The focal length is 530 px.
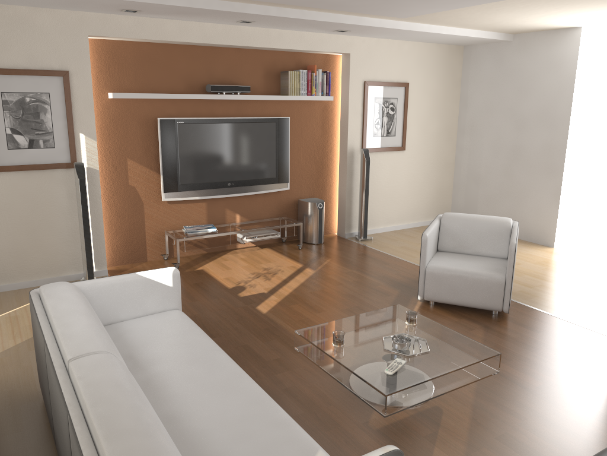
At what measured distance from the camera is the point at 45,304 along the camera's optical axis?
280 cm

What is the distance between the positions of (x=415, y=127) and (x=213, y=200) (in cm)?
298

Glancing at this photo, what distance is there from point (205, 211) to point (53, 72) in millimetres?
2125

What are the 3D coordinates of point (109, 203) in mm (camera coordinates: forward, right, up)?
(5483, -2019, 250)

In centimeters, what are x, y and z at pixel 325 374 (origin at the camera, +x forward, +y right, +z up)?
(346, 14, -96)

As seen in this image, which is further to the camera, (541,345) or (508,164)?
(508,164)

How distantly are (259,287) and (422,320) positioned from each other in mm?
1924

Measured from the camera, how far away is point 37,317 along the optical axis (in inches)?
106

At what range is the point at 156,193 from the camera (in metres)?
5.72

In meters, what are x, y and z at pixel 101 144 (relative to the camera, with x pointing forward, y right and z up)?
(5.32, -2.04, 0.84)

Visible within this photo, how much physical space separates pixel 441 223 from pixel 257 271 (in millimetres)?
1937

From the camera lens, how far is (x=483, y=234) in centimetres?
485

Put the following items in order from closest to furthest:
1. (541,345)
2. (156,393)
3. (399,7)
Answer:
(156,393) → (541,345) → (399,7)

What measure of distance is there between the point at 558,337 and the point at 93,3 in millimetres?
4594

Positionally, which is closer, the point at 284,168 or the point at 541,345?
the point at 541,345

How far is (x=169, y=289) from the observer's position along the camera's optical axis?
3.49 metres

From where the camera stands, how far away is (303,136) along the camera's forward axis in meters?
6.56

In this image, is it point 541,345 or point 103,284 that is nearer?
point 103,284

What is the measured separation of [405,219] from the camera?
7.44 m

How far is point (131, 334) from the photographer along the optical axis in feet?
10.4

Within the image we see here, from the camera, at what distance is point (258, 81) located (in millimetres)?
6086

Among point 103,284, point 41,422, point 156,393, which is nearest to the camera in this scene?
point 156,393

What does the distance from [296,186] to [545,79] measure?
10.8 feet
